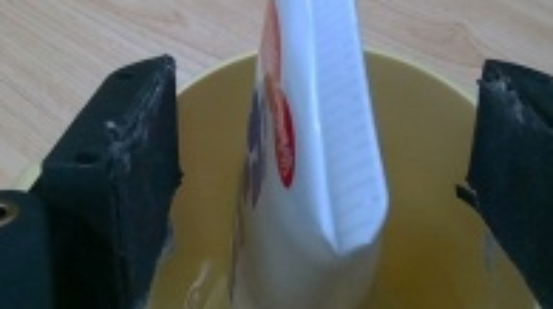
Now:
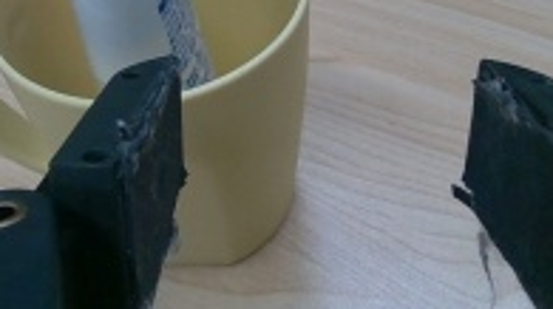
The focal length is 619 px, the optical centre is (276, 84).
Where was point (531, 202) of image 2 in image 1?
on the gripper
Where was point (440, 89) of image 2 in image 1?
out of view
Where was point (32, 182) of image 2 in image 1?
hidden
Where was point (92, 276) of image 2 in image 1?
on the gripper
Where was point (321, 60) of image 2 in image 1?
hidden
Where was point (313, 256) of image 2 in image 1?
out of view
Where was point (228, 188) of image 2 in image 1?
out of view
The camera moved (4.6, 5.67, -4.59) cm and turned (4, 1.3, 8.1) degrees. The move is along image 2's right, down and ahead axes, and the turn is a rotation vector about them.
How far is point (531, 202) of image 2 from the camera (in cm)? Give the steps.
Same point in image 1: it moves with the camera, so can't triangulate
Depth ≈ 8.4 cm
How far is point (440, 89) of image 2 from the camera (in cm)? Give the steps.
Same point in image 1: out of view, so can't triangulate
Depth ≈ 26.7 cm
